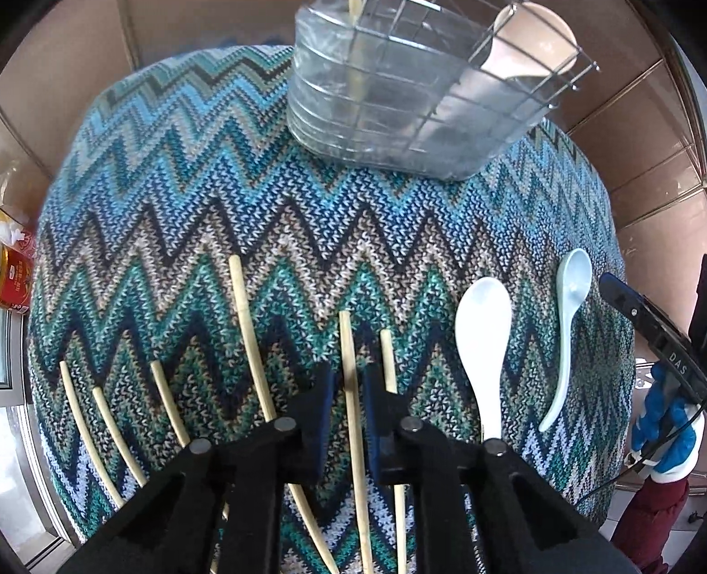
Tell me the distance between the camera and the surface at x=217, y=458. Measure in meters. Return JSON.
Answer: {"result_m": 0.062}
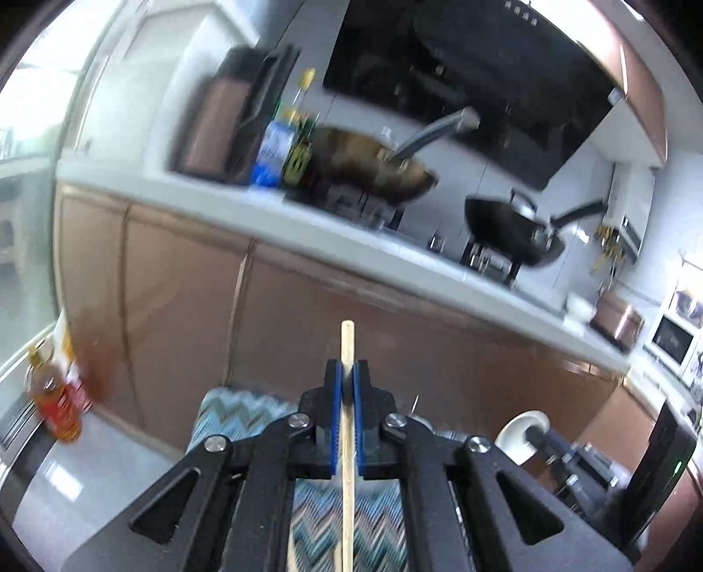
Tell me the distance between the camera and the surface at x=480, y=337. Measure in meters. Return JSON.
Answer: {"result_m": 0.431}
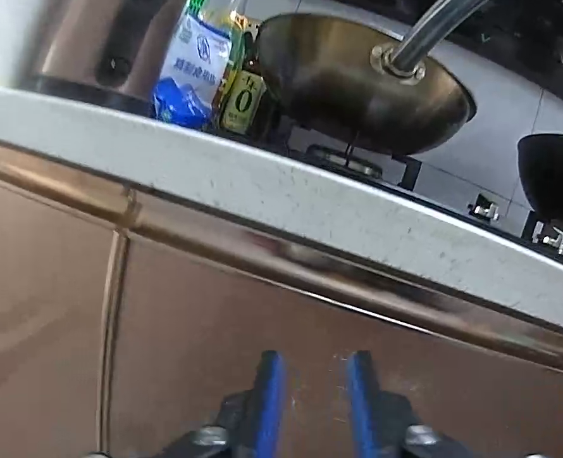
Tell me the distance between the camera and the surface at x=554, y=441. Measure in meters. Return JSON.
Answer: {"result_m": 0.264}
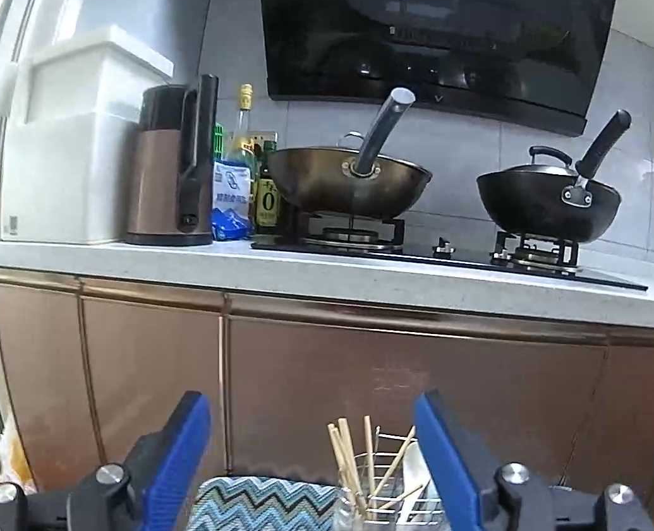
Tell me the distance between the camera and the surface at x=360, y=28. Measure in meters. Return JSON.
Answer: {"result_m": 0.812}
